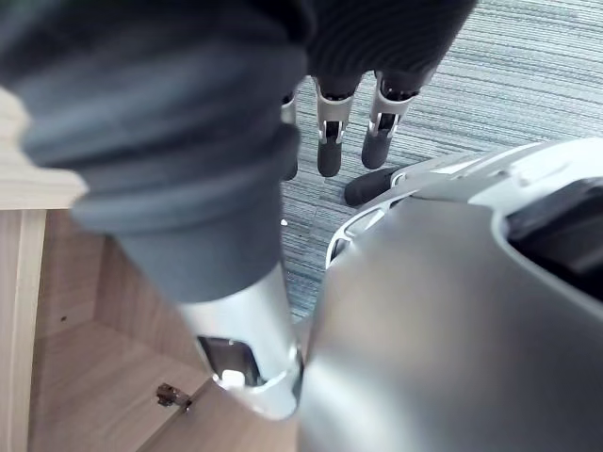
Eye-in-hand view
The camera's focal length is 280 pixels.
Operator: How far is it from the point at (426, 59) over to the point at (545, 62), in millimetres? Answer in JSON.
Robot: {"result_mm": 596}
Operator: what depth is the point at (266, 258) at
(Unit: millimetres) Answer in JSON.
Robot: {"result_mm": 60}
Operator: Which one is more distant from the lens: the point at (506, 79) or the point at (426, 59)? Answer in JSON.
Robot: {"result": "point at (506, 79)"}
